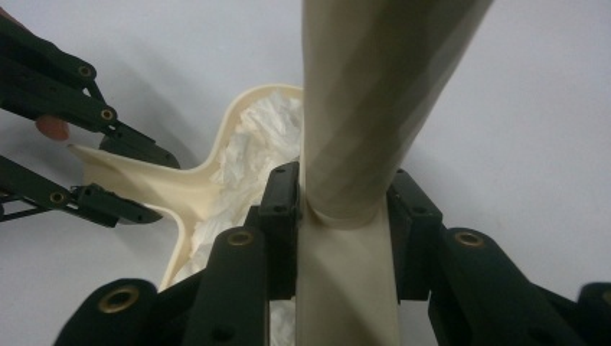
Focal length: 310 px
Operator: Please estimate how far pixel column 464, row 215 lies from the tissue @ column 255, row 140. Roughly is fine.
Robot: About 13cm
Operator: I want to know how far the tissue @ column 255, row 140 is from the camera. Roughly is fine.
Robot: About 17cm
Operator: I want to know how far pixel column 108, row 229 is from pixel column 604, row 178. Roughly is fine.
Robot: About 31cm
